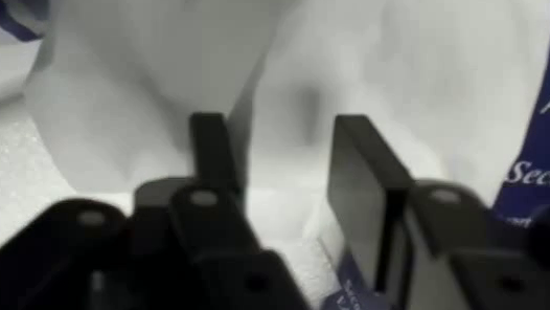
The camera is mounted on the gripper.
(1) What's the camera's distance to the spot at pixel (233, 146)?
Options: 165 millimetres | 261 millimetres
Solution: 165 millimetres
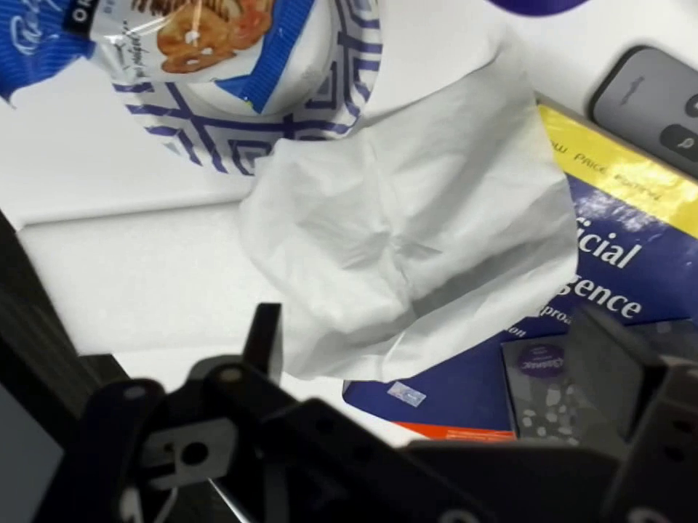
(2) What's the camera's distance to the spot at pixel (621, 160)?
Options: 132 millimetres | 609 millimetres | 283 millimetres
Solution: 283 millimetres
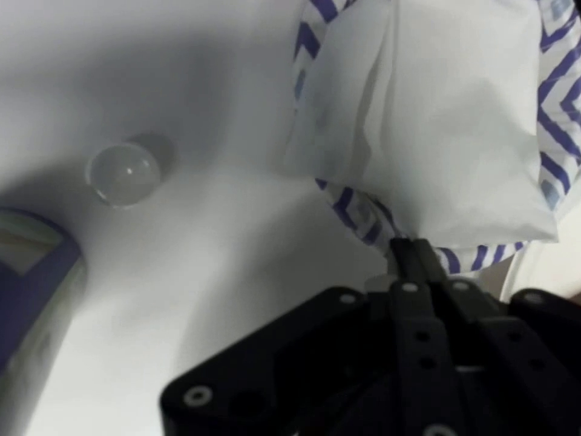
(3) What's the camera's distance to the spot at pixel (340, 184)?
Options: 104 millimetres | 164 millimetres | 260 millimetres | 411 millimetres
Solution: 164 millimetres
